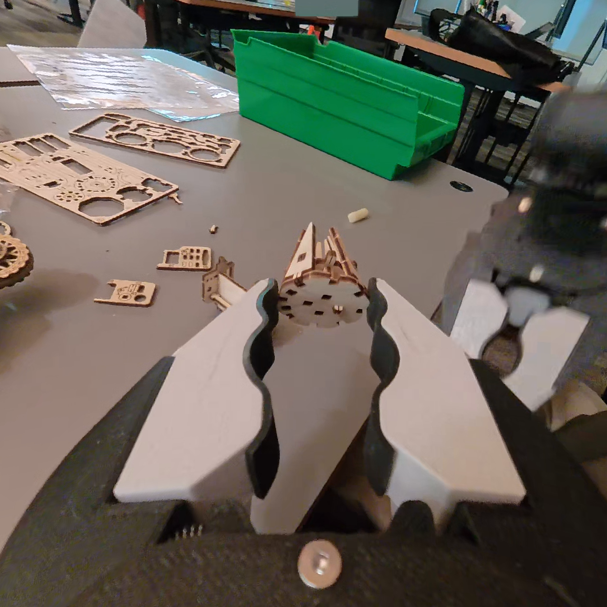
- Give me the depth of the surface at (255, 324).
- Roughly 10.5 centimeters.
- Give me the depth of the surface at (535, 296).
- Roughly 19.8 centimeters.
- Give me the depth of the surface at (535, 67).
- Roughly 129.3 centimeters.
